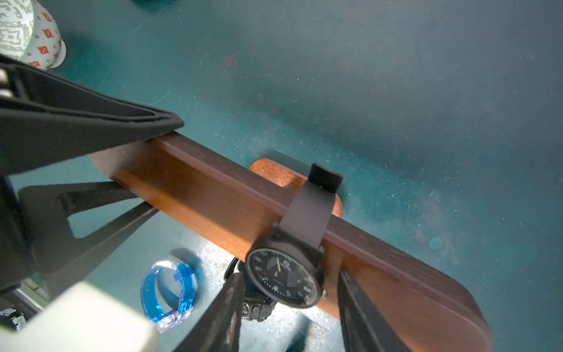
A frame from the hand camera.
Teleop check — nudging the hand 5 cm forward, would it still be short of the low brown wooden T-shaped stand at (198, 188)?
no
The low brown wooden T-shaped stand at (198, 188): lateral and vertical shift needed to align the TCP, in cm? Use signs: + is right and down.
[-5.2, -2.9]
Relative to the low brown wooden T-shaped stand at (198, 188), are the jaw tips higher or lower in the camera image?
lower
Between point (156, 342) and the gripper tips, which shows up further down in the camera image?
point (156, 342)
